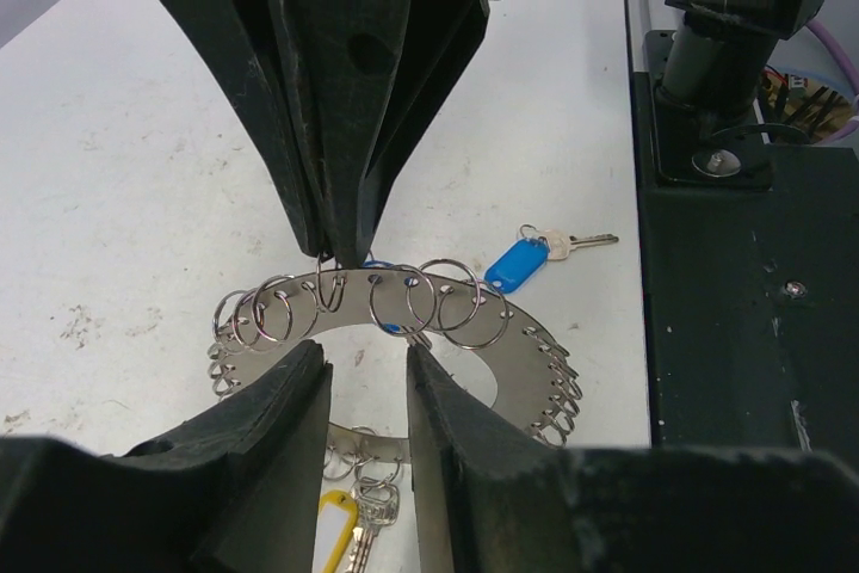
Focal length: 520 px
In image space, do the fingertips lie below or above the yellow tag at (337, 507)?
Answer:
above
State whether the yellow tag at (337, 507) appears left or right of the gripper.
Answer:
left
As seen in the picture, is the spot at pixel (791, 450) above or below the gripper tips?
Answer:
below
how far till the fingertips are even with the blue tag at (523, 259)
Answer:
approximately 0.141 m
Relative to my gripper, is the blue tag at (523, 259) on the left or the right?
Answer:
right
